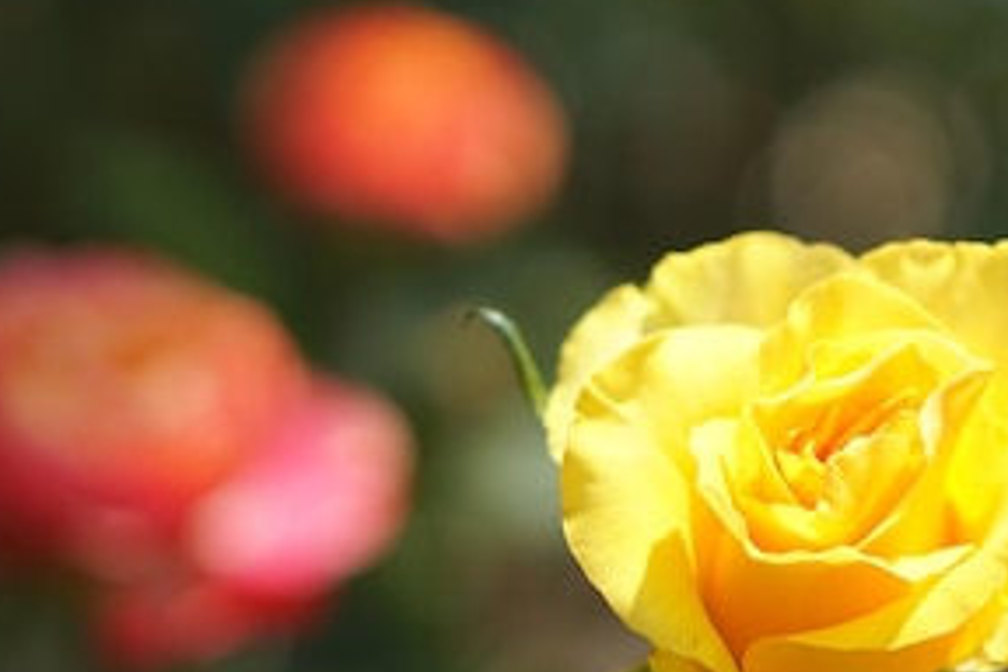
depth of the yellow rose petal at (652, 484)
I need it in mm. Answer: 466 mm.
Compute the depth of the yellow rose at (848, 509) in camera coordinates. I need it in mm. Answer: 465 mm.
